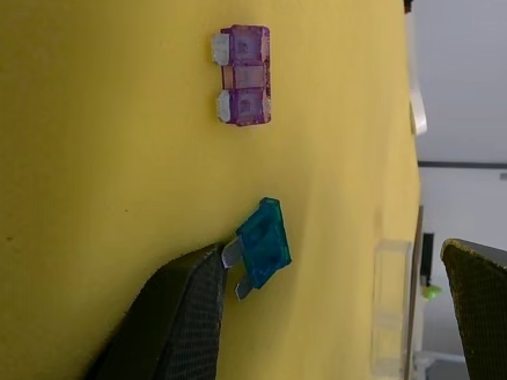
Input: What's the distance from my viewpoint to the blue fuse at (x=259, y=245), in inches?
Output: 4.3 inches from the camera.
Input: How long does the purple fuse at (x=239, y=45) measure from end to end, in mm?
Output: Around 20 millimeters, longest side.
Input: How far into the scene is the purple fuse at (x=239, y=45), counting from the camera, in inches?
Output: Maybe 3.6 inches.
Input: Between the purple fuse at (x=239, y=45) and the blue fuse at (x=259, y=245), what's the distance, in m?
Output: They're about 0.045 meters apart.
